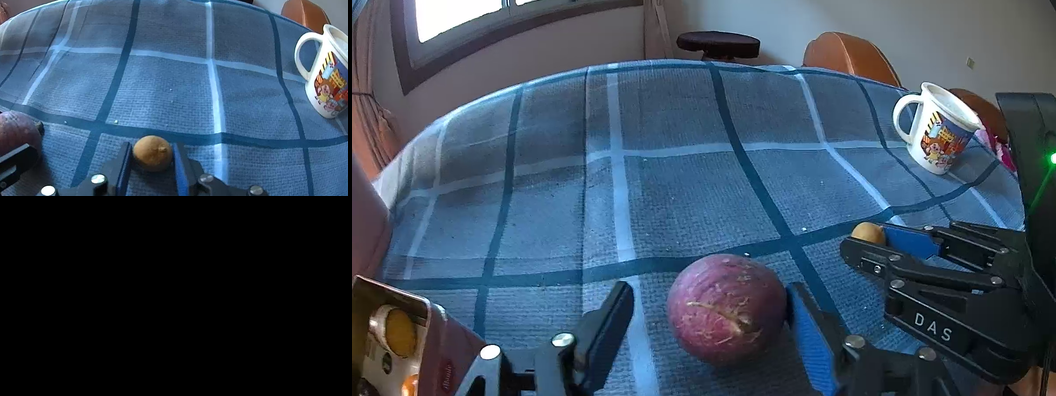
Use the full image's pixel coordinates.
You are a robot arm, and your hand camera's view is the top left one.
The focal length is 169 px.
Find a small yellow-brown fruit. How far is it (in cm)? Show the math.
Position in the image: (153, 156)
Edge pixels: (133, 153), (173, 153)
Span in pixels = 173 - 133 = 40 px
Actual span ≈ 2.6 cm
Depth = focal length · actual span / span in pixels = 169 · 2.6 / 40 = 11.0 cm
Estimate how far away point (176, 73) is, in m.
0.18
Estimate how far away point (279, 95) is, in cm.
15.6
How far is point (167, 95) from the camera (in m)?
0.16
